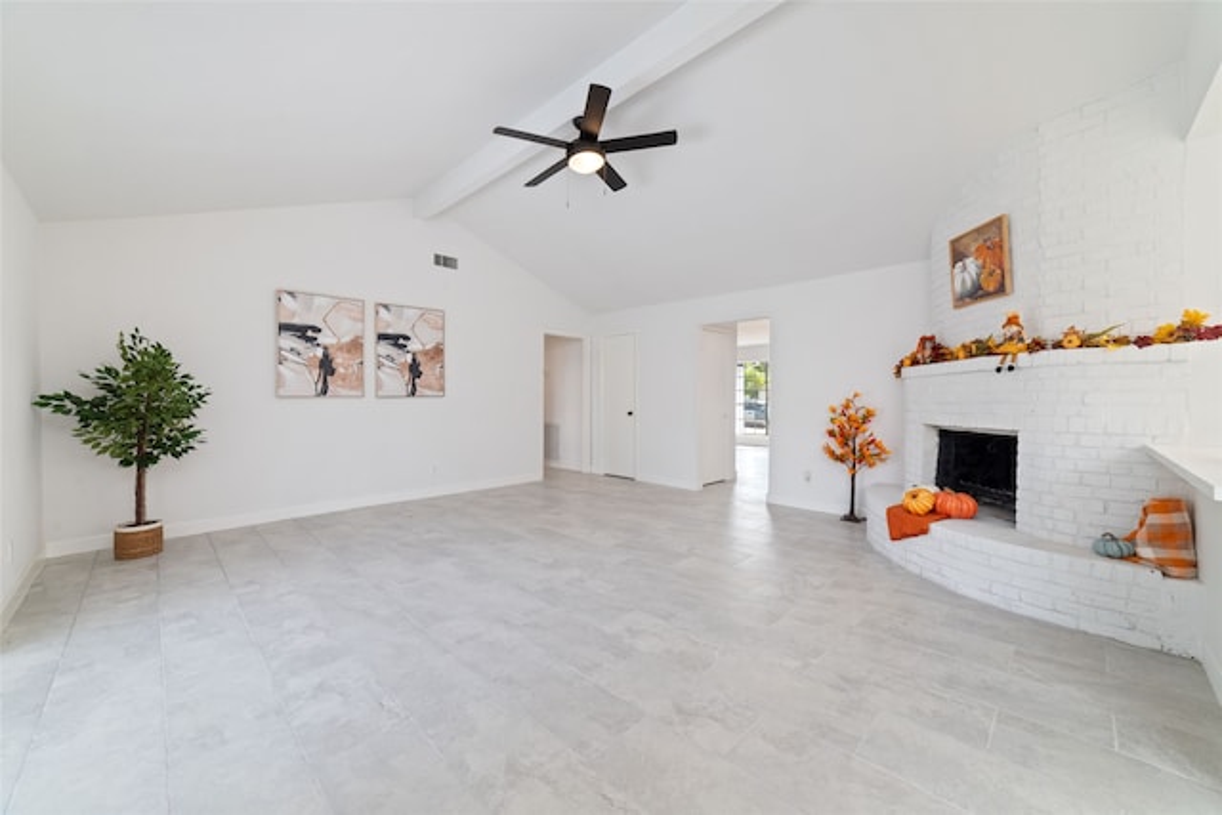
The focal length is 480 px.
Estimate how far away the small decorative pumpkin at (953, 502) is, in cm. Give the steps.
Opposite edges: (935, 502), (978, 507)
True size ≈ 30.5 cm
Apparent size = √((978 − 935)² + (507 − 502)²) = 43 px
Distance = focal length × true size ÷ apparent size = 480 × 30.5 ÷ 43 = 340.5 cm
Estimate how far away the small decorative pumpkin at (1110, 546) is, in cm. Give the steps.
Opposite edges: (1092, 543), (1135, 552)
True size ≈ 23.3 cm
Apparent size = √((1135 − 1092)² + (552 − 543)²) = 44 px
Distance = focal length × true size ÷ apparent size = 480 × 23.3 ÷ 44 = 254.2 cm
